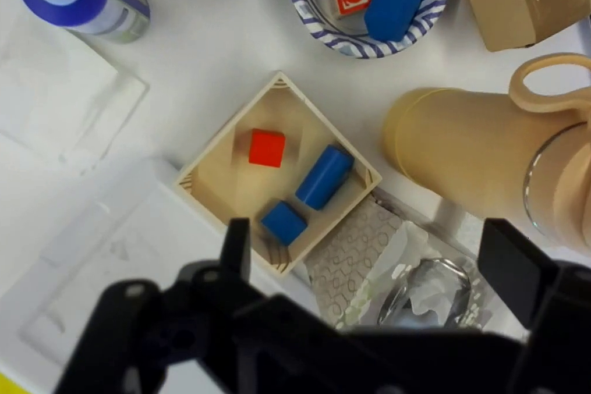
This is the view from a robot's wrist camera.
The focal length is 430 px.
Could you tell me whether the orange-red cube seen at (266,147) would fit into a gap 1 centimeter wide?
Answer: No.
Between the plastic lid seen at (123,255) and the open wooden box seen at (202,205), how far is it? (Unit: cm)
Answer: 9.7
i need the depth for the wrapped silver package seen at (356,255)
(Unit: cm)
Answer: 37.4
